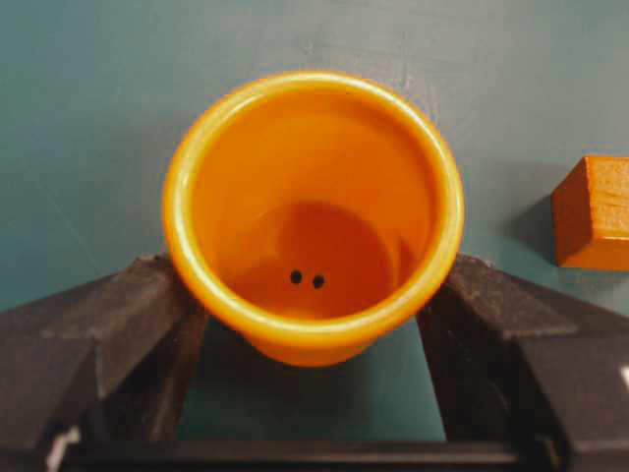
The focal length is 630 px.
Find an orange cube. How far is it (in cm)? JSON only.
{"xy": [594, 211], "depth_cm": 16.5}
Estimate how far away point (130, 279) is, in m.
0.113
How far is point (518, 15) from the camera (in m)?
0.219
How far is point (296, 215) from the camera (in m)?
0.164
